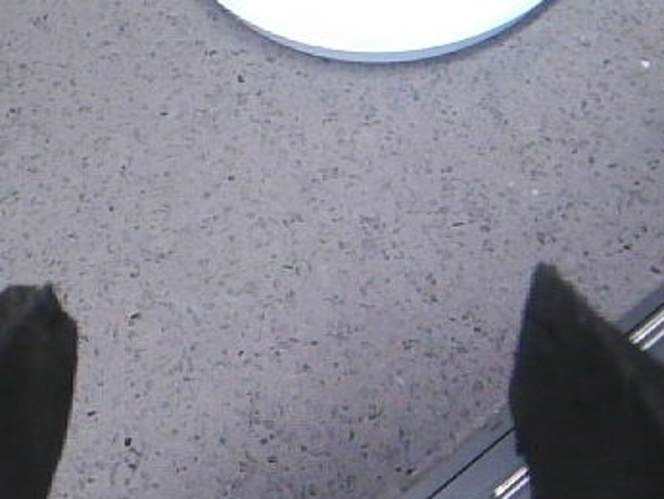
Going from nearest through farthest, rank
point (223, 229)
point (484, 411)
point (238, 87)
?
point (484, 411), point (223, 229), point (238, 87)

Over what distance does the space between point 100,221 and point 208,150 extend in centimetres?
4.8

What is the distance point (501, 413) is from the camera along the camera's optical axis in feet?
1.023

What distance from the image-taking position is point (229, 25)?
0.377 m

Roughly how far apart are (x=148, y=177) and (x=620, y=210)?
0.171 metres

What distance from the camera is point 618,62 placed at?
1.191 feet

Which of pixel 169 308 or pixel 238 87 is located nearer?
pixel 169 308

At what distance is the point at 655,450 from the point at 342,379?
23.2cm

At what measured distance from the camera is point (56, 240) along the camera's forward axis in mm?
341

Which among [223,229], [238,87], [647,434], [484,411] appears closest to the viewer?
[647,434]

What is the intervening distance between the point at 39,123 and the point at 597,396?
0.304m

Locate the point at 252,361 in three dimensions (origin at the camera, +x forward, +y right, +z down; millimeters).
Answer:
(320, -27, 37)

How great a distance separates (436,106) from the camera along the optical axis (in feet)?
1.174

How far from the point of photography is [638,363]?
0.096 metres

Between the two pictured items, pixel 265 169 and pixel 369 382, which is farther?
pixel 265 169

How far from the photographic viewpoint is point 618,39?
367 mm

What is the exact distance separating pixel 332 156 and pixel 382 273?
5.0 cm

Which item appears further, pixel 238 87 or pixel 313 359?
pixel 238 87

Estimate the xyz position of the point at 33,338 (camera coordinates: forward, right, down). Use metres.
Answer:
(0.105, -0.033, 0.010)

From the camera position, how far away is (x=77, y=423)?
0.314 metres

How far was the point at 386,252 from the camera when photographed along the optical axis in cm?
33.5

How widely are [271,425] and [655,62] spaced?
0.653ft

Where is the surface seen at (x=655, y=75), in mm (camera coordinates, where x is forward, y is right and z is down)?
(360, 123, -66)
